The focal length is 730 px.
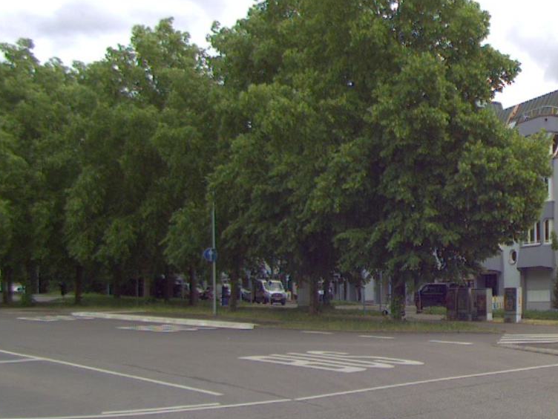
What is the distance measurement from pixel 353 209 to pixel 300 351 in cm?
1031

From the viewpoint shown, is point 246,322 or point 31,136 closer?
point 246,322

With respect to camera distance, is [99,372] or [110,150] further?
[110,150]

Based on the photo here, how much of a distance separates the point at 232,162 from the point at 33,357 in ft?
52.9

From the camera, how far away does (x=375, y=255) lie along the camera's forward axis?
26.1m

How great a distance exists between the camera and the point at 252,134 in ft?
104

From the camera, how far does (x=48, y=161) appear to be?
45915mm

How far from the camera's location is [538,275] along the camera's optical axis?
45.7 metres

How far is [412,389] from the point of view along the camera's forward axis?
10766mm

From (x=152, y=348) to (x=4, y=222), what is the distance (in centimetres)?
2803

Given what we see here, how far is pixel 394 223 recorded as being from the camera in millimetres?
24845

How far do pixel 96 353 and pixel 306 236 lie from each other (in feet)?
43.4

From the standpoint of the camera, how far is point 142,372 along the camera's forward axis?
45.2 ft

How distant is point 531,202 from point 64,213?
29697 millimetres

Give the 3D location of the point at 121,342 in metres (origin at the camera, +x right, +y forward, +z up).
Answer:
(-4.19, 21.18, -3.53)

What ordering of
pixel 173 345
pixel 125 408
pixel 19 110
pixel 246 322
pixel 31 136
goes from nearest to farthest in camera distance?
1. pixel 125 408
2. pixel 173 345
3. pixel 246 322
4. pixel 19 110
5. pixel 31 136

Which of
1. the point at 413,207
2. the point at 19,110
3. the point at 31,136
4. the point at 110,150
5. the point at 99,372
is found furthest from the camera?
the point at 31,136

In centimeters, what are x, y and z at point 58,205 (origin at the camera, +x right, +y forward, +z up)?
(-1231, 4673, 2)

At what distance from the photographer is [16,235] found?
1891 inches

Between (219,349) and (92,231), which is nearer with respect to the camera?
(219,349)

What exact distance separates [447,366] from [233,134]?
74.8ft

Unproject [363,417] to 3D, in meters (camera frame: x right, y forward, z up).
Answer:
(1.01, 8.73, -2.42)

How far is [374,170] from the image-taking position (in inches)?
1208
